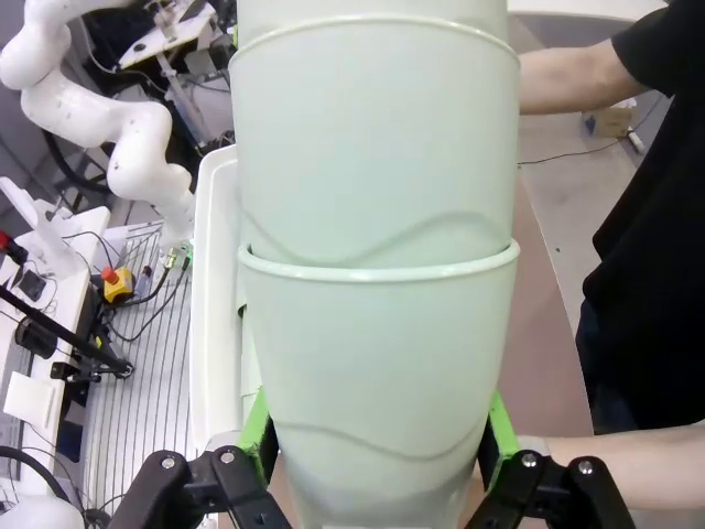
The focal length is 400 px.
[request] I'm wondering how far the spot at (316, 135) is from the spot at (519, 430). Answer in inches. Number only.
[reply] 23.3
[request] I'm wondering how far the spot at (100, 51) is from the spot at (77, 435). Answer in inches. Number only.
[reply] 100.0
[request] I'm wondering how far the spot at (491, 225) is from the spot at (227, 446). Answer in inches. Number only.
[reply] 3.3
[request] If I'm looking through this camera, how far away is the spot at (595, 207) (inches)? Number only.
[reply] 68.3
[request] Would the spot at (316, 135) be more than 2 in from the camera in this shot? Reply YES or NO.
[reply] YES.
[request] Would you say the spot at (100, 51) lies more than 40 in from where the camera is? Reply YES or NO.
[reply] YES.
